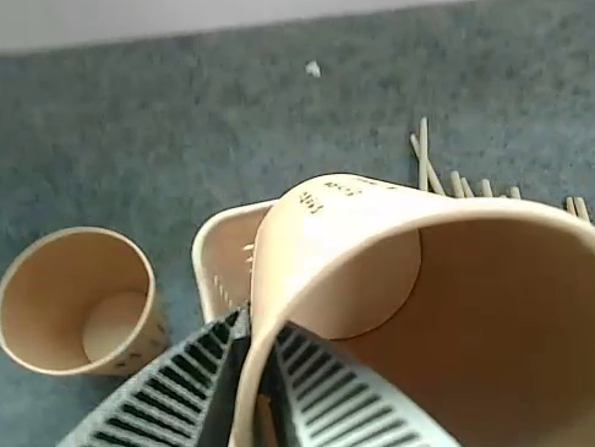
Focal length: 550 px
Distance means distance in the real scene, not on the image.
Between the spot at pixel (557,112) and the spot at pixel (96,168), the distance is 328 millimetres.
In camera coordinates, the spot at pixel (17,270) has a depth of 262 millimetres.
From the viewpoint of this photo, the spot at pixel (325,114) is 401 millimetres away.
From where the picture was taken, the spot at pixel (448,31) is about 428 millimetres away.
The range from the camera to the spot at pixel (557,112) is 401 millimetres.
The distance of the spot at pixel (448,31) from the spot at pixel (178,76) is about 207 millimetres.
